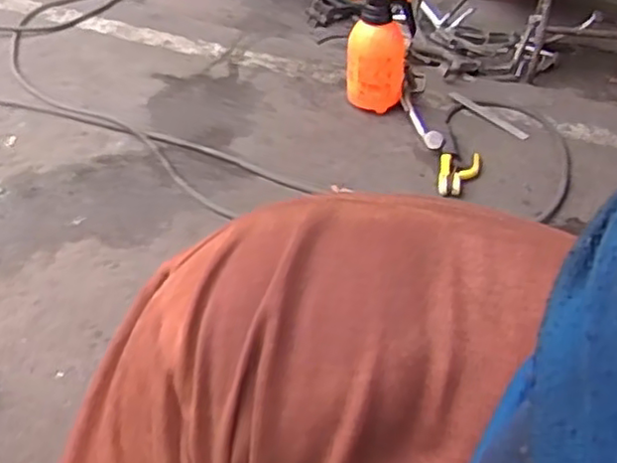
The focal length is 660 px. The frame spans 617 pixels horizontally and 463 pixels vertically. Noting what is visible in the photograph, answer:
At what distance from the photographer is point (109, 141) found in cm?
160.1

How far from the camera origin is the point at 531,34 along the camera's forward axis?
2040mm

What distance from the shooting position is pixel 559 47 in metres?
2.029

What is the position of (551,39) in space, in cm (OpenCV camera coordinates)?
(74.3, -58.8, 202.1)

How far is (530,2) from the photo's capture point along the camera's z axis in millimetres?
2097

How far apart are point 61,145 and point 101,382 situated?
1469 mm

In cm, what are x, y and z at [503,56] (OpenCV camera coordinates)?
(58.3, -52.3, 197.2)

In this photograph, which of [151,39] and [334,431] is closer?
[334,431]

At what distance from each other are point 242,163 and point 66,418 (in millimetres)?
704

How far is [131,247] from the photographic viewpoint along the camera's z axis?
1.327 metres

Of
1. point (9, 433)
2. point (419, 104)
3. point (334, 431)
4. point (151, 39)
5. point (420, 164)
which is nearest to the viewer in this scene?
point (334, 431)

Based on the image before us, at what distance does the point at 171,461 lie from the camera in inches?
8.36

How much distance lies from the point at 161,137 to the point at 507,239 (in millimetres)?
1457

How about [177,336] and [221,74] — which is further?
[221,74]

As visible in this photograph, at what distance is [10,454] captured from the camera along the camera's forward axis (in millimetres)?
980

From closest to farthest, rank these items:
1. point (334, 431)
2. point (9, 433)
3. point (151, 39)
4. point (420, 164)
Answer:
point (334, 431)
point (9, 433)
point (420, 164)
point (151, 39)

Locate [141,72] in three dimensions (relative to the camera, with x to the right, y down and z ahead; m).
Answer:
(-0.473, -0.450, 1.866)

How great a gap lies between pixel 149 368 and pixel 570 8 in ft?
7.416

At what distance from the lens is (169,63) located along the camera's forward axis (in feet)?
6.319

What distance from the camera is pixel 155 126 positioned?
162.7cm

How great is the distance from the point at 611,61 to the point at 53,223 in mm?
1684

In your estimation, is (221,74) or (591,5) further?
(591,5)

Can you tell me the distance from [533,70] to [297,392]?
1963mm
